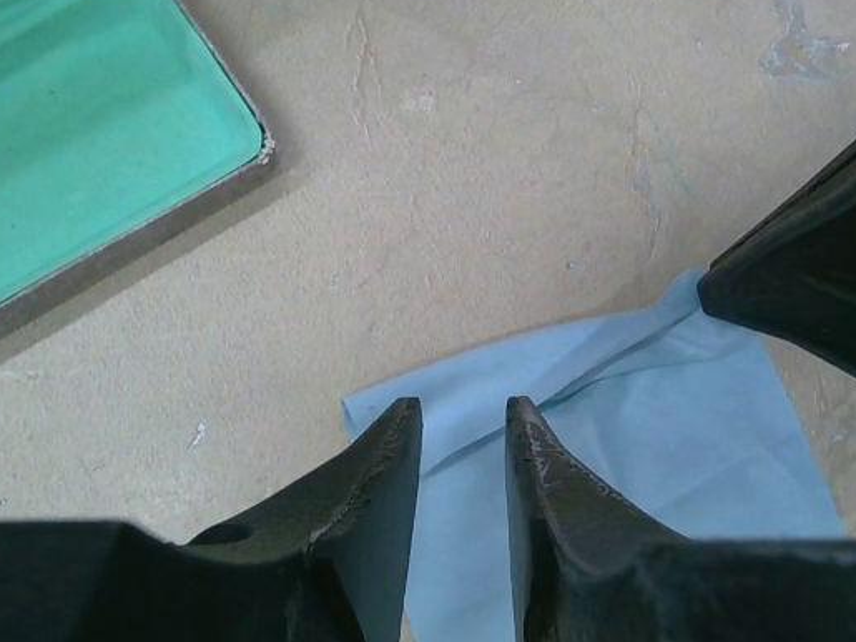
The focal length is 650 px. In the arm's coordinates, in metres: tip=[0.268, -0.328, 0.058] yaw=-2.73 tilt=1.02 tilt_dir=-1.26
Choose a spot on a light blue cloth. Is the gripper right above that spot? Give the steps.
Light blue cloth: at (665, 396)
Going straight down, the gripper lands at: (444, 414)
Offset right in the picture ≈ 0.070 m
Offset up in the picture ≈ 0.005 m
Picture right, in the arm's axes = (cos(yaw), sin(yaw)) = (cos(-2.73), sin(-2.73)) = (-0.916, -0.400)
Picture up, in the arm's axes = (-sin(yaw), cos(yaw)) = (0.400, -0.916)
Move = offset right * picture right + offset up * picture up = 0.070 * (-0.916, -0.400) + 0.005 * (0.400, -0.916) = (-0.062, -0.033) m
Target = tip + move = (0.268, -0.328) + (-0.062, -0.033) = (0.206, -0.361) m
Length of the move = sqrt((-0.062)^2 + (-0.033)^2) = 0.070 m
Lined up (within 0.02 m)? 0.070 >= 0.02, so no
